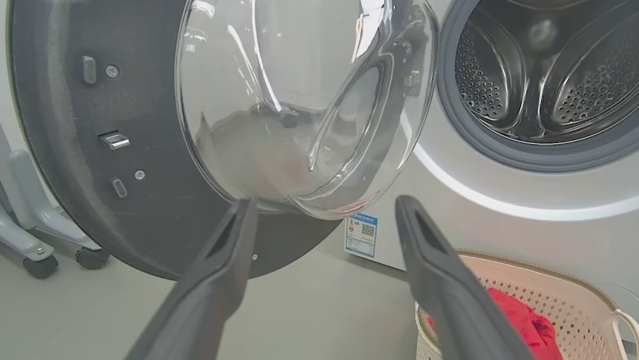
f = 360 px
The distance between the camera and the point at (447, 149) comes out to 0.586 m.
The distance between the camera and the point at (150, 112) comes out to 0.231 m.
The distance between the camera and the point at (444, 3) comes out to 0.498 m.
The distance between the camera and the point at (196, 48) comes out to 0.234 m.
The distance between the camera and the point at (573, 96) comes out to 0.526 m.
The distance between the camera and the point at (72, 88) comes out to 0.191 m.
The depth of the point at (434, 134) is 0.583 m.
